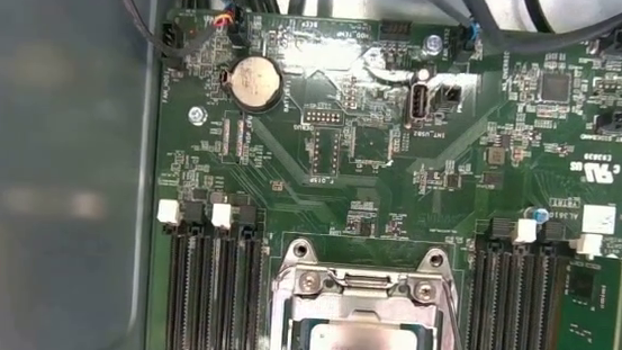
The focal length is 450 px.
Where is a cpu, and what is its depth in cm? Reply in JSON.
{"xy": [361, 349], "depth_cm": 17.7}
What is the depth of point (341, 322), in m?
0.177
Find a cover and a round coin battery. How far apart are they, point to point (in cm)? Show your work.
Cover: pixel (367, 283), depth ≈ 17.8 cm
Round coin battery: pixel (253, 82), depth ≈ 17.7 cm
Difference across the image ≈ 9.2 cm
Depth difference = 17.8 - 17.7 = 0.1 cm
Total distance = √(difference across the image² + depth difference²) = √(9.2² + 0.1²) = 9.2 cm
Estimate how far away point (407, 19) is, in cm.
19.4
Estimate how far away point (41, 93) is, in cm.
11.5
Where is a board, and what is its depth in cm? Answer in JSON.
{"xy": [350, 167], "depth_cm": 18.3}
